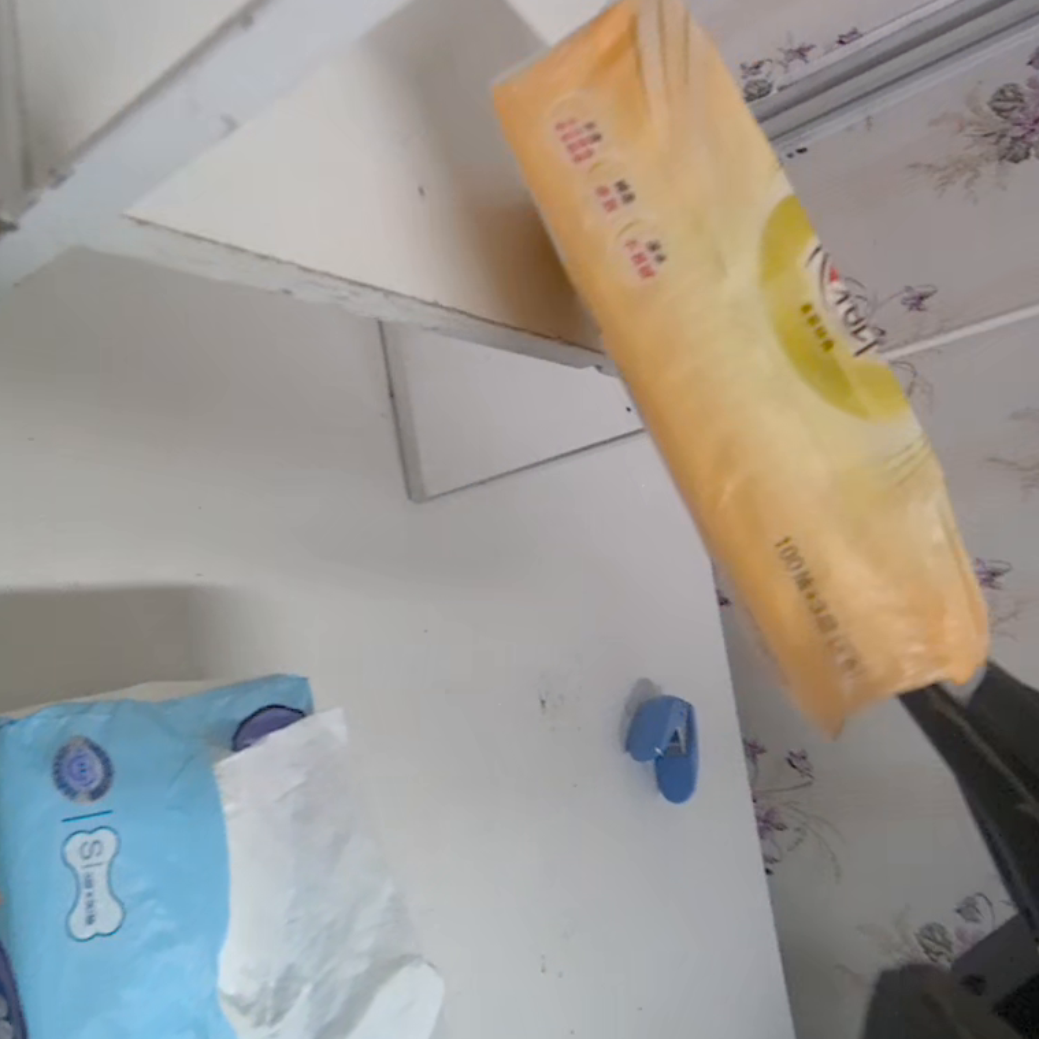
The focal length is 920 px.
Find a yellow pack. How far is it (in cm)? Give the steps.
Position in the image: (701, 271)
Edge pixels: (581, 30), (918, 685)
Apparent span = √((918 − 581)² + (685 − 30)²) = 737 px
Real span ≈ 12.1 cm
Depth = focal length × real span / apparent span = 920 × 12.1 / 737 = 15.1 cm
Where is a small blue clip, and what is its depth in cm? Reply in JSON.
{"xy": [664, 722], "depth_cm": 55.7}
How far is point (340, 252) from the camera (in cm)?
17.1
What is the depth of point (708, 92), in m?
0.16
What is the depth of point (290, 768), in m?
0.26
